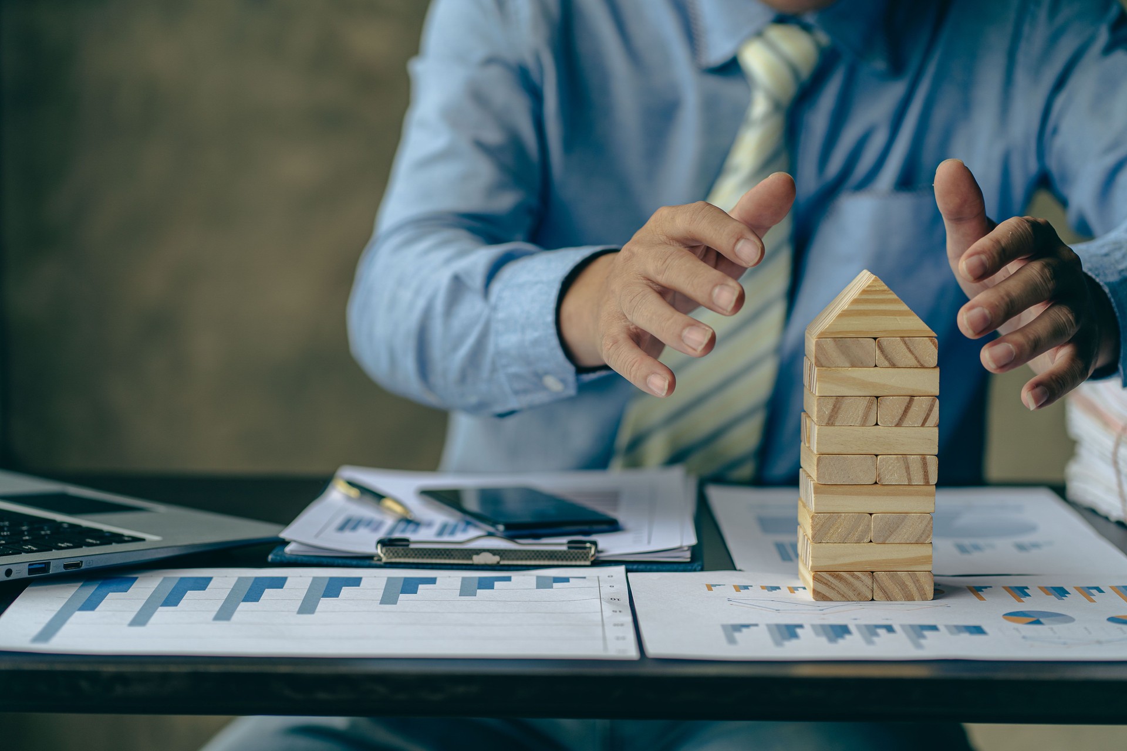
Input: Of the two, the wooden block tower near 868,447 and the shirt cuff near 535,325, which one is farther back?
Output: The shirt cuff
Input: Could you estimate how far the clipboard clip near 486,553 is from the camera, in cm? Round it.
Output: 64 centimeters
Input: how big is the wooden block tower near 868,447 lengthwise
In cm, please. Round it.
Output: 15 centimeters
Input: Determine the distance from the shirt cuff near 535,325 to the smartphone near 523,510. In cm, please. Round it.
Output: 11 centimeters
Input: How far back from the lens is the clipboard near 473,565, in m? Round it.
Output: 0.64 meters
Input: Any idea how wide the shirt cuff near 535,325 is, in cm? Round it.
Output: 7 centimeters
